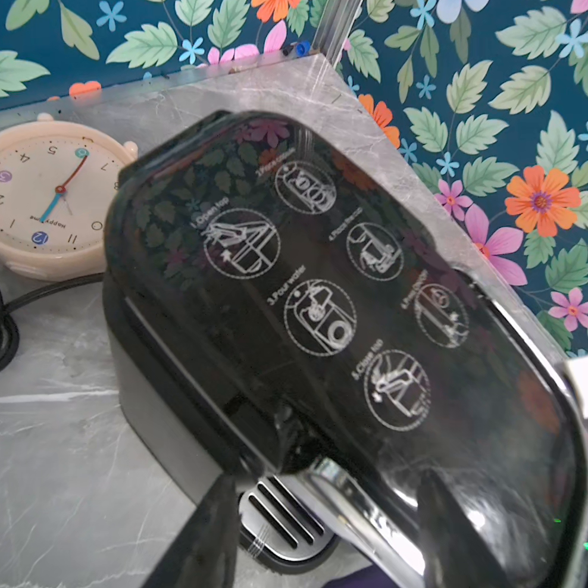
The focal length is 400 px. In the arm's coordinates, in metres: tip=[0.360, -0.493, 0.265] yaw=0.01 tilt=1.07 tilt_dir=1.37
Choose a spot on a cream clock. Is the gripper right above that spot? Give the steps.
Cream clock: at (42, 198)
Spot straight below the gripper: (317, 494)
Gap right in the picture ≈ -0.165 m
Gap up in the picture ≈ 0.200 m
Picture right, in the arm's axes = (cos(yaw), sin(yaw)) = (cos(0.01), sin(0.01)) = (1.000, 0.010)
Picture up, in the arm's axes = (-sin(yaw), cos(yaw)) = (-0.010, 1.000)
Move = gap right × picture right + gap up × picture up = -0.165 × (1.000, 0.010) + 0.200 × (-0.010, 1.000) = (-0.167, 0.198) m
New position = tip + move = (0.360, -0.493) + (-0.167, 0.198) = (0.193, -0.295) m
Distance to move = √((-0.167)² + 0.198²) = 0.259 m
Lined up (within 0.02 m)? 0.259 ≥ 0.02, so no
